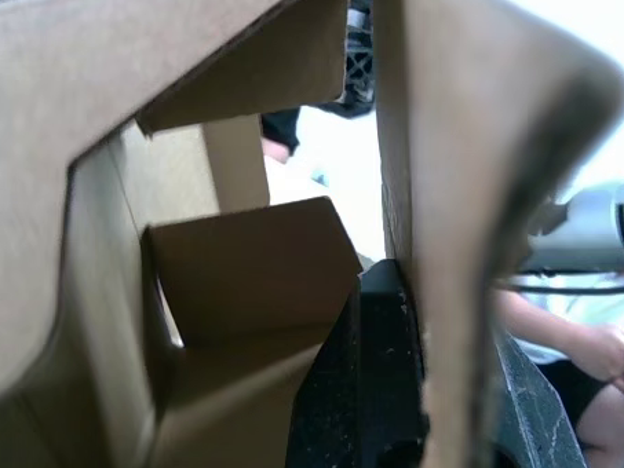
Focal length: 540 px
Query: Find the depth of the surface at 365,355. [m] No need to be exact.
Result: 0.07 m
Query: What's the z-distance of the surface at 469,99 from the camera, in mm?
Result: 60 mm
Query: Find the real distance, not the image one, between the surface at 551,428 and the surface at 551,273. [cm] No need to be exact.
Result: 33 cm
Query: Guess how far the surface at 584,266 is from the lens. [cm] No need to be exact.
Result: 34 cm
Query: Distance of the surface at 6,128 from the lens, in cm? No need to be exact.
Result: 7 cm
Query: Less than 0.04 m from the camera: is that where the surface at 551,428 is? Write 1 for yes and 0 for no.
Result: 0
